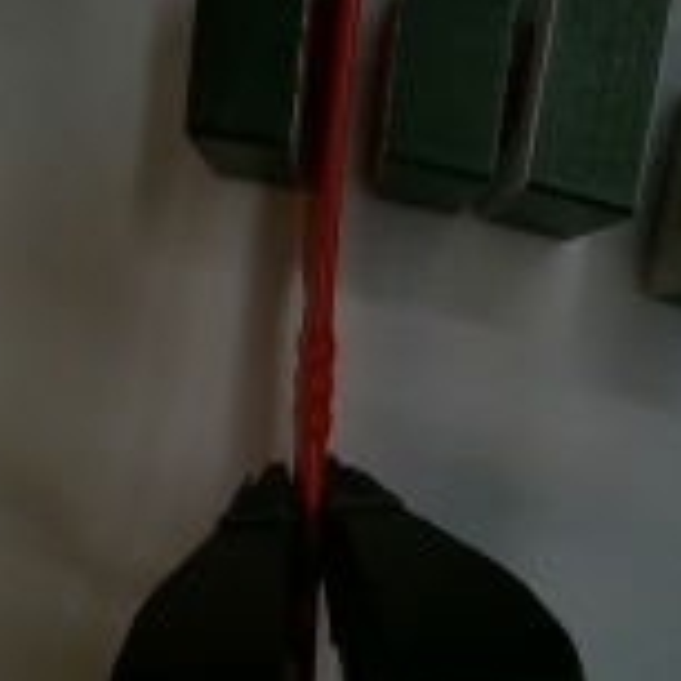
[request] depth check: point [309, 594] vs point [20, 451], which is farther
Answer in a sentence.
[reply] Comparing how far point [309, 594] and point [20, 451] are from the camera, the farther is point [20, 451].
[request] If you measured straight from point [309, 594] to point [60, 425] with a ruler, what would you get? Answer in a sentence.
[reply] The distance of point [309, 594] from point [60, 425] is about 65 millimeters.
[request] In terms of depth, which comes first from the camera: point [398, 518] or point [149, 91]? Answer in a sentence.
[reply] Comparing point [398, 518] with point [149, 91], the nearer to the camera is point [398, 518].
